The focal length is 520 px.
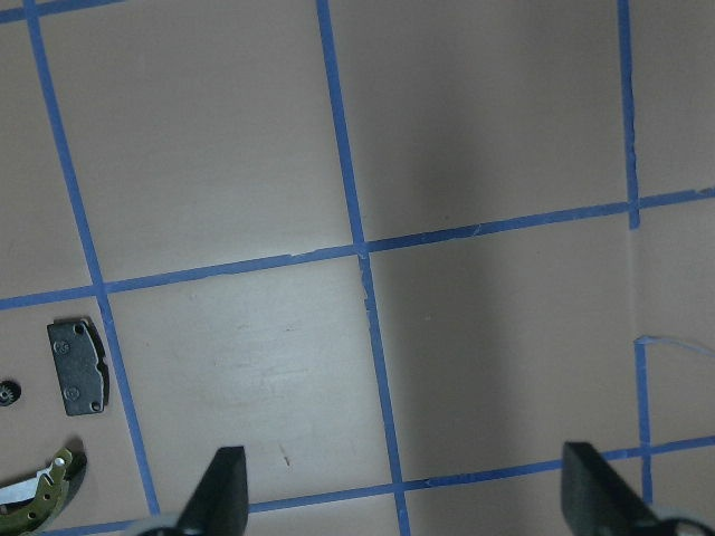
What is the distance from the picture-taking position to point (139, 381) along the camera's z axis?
486 mm

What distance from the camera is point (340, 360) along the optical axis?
1.580ft

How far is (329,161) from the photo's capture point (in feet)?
1.472

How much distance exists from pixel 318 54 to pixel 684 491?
1.760 feet

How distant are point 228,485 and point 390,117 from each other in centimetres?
36.9

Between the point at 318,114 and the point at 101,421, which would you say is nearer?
the point at 318,114

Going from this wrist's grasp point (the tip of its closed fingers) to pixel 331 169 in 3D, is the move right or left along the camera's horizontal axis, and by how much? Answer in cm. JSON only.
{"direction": "left", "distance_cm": 3.8}

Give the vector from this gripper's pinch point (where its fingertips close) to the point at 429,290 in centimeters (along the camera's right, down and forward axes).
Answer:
(5.0, -3.9, 30.9)

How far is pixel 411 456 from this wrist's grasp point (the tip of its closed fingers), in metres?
0.362

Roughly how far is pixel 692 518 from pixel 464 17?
1.713ft

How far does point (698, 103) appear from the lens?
438 millimetres

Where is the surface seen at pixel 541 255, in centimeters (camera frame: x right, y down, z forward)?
(16.1, -1.3, 46.3)

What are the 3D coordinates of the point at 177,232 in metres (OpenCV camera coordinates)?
(-0.163, -0.033, 0.461)

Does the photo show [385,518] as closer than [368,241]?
No

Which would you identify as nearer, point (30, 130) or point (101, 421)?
point (30, 130)

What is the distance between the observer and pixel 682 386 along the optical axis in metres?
0.485

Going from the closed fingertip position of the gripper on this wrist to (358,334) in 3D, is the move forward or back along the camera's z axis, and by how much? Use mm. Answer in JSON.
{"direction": "forward", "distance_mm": 317}

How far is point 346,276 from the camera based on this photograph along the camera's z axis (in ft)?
1.532

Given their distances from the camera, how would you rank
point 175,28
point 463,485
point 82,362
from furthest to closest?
1. point 463,485
2. point 82,362
3. point 175,28

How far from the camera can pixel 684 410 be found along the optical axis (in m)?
0.490

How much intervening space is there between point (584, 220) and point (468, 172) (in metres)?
0.112

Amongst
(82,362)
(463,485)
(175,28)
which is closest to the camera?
(175,28)

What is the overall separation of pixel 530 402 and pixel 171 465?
34.9cm

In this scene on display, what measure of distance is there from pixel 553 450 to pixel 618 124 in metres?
0.305

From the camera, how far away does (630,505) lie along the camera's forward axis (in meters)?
0.111

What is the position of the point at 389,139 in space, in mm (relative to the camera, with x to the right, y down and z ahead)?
(25, -113, 445)

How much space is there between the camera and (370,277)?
467 mm
